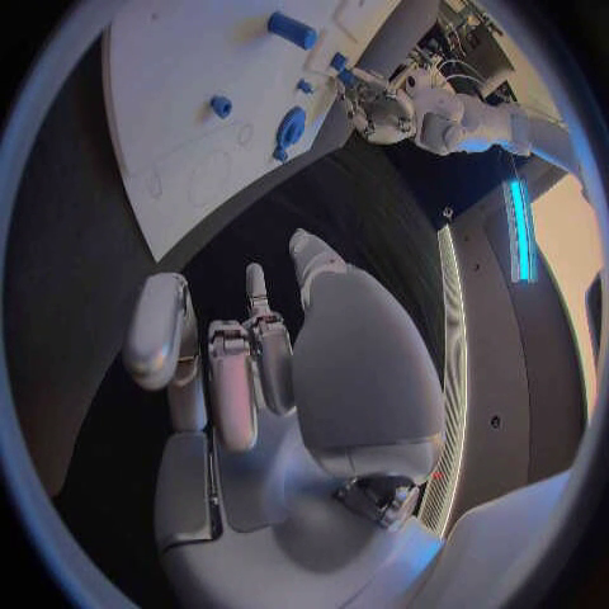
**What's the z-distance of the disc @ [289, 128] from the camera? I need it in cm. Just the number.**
21.2

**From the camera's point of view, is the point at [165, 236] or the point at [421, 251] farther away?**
point at [421, 251]

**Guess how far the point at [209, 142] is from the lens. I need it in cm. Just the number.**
12.7

